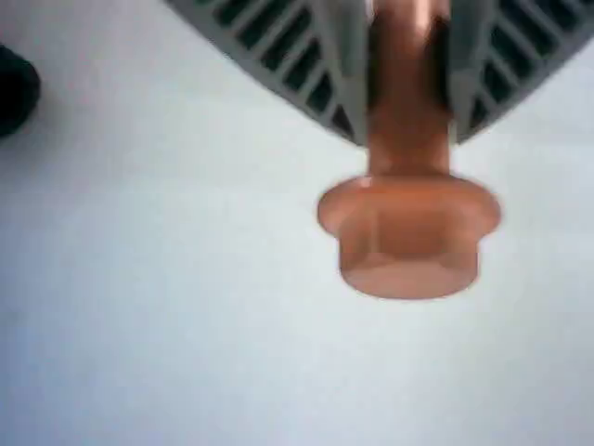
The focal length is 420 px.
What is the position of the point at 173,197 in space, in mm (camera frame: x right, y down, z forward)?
(-42, -7, 155)

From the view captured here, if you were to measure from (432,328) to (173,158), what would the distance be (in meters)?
0.12

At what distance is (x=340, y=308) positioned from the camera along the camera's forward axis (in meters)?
0.17

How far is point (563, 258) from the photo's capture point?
169mm

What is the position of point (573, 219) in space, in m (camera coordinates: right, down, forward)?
(0.110, 0.001, 0.163)

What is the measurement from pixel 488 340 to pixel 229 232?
0.12 metres

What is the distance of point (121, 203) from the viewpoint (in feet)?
0.51

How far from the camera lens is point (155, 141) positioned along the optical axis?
0.487ft

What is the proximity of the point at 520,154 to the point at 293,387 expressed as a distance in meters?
0.13

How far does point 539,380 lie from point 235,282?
5.63 inches

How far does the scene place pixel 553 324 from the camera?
0.18m

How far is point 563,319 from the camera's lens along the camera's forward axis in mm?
178

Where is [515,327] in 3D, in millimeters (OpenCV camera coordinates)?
(96, 46, 179)

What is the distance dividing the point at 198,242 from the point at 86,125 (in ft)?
0.18

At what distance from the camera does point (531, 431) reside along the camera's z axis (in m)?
0.20

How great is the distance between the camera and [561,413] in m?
0.20

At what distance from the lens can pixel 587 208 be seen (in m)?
0.16

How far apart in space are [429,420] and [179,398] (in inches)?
4.47
